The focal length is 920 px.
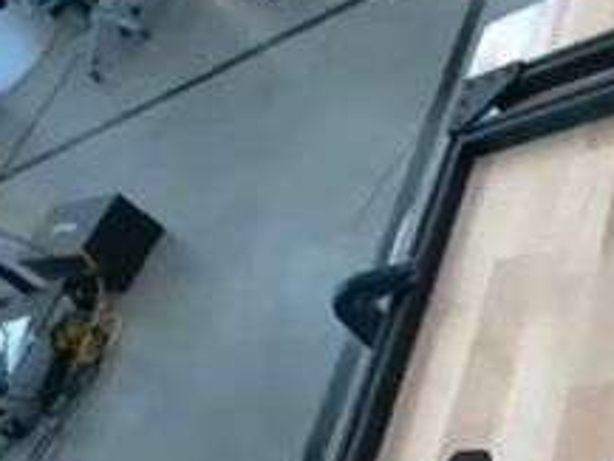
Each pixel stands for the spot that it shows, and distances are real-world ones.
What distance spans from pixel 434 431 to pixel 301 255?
2.093 metres

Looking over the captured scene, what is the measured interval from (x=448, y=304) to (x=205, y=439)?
189.1cm

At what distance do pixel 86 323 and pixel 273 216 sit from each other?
0.816 m

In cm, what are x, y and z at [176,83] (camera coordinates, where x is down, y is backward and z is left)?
(-63.7, -432.7, 54.9)

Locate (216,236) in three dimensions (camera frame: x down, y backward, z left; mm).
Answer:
(26, -3123, 282)

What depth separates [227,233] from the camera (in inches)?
121.53

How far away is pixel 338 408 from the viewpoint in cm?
210.1

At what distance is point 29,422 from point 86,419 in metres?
0.313

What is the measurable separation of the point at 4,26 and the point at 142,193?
2.311 metres

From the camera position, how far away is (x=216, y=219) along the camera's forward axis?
10.499 feet

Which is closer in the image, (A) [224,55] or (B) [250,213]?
(B) [250,213]

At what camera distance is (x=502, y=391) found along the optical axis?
1.793 feet

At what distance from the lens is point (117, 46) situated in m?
5.301

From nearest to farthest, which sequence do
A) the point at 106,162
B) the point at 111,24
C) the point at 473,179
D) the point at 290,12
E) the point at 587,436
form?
the point at 587,436
the point at 473,179
the point at 290,12
the point at 106,162
the point at 111,24

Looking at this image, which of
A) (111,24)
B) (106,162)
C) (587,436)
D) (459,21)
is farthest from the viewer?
(111,24)

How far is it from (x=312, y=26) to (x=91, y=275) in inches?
49.57

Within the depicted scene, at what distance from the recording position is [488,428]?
1.761 feet

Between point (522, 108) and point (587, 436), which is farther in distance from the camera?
point (522, 108)

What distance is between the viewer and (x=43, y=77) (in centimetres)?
571.1

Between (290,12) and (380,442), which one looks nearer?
(380,442)

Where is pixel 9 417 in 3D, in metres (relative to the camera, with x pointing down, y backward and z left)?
(0.624, -3.171, 0.962)

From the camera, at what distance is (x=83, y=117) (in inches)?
193.96

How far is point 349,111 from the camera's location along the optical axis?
3.019 m
